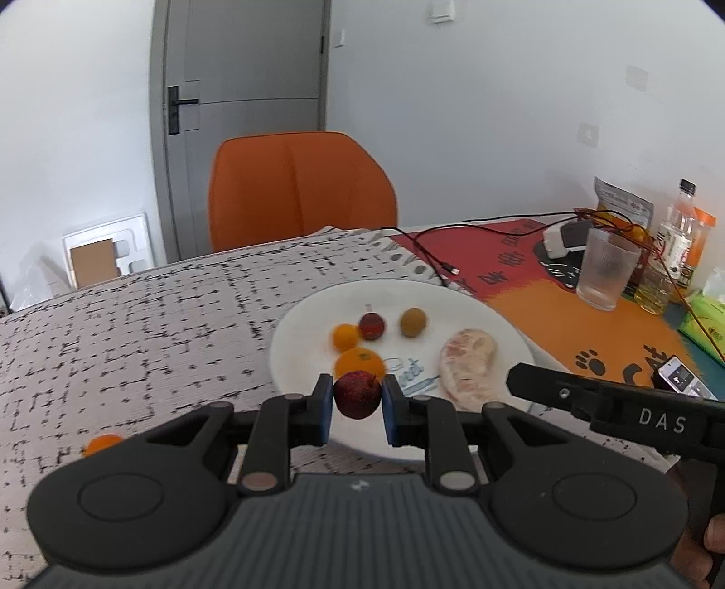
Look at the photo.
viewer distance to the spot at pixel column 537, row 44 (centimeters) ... 57.3
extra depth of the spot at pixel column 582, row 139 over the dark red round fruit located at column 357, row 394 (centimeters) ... 46.0
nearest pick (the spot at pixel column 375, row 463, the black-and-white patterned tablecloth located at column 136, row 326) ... spot at pixel column 375, row 463
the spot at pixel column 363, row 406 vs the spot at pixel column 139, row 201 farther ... spot at pixel column 139, row 201
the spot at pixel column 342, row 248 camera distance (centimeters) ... 47.2
